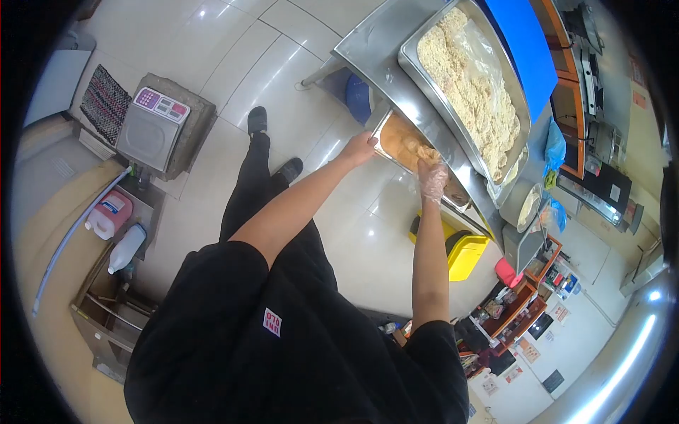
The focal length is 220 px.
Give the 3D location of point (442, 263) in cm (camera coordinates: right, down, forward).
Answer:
(21.4, 10.7, 43.7)

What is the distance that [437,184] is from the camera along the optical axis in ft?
1.673

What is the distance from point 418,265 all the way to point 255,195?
2.013 ft

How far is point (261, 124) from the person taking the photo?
107.6cm

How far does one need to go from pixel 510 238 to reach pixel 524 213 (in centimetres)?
21.2

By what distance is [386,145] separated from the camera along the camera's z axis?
722mm

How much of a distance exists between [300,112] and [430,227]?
3.484 feet

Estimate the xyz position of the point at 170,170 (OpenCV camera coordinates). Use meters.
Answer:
(-0.882, -0.226, 0.817)

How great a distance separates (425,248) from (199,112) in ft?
3.419

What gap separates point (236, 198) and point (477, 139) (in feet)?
2.507

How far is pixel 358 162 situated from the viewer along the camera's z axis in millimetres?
449

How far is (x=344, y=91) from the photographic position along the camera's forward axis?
1.003 meters

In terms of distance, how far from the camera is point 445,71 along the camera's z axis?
1.191 feet

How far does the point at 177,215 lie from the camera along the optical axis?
1.196m

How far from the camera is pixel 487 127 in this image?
48.6 cm

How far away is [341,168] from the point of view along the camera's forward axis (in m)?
0.424

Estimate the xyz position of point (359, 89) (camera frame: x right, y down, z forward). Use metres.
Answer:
(0.059, -0.531, 0.811)

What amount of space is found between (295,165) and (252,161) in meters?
0.412
